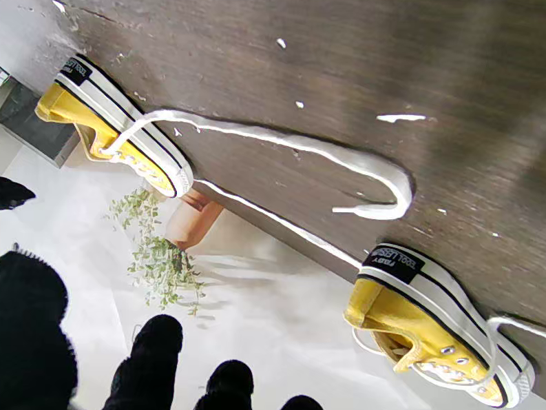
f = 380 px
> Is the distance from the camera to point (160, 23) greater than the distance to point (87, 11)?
nope
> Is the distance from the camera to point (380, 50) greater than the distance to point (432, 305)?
nope
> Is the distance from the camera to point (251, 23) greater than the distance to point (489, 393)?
nope
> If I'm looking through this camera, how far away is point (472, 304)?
That's 11.7 inches.
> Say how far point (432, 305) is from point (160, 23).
Just about 9.1 inches.
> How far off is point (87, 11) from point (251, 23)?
The distance is about 5.8 inches.
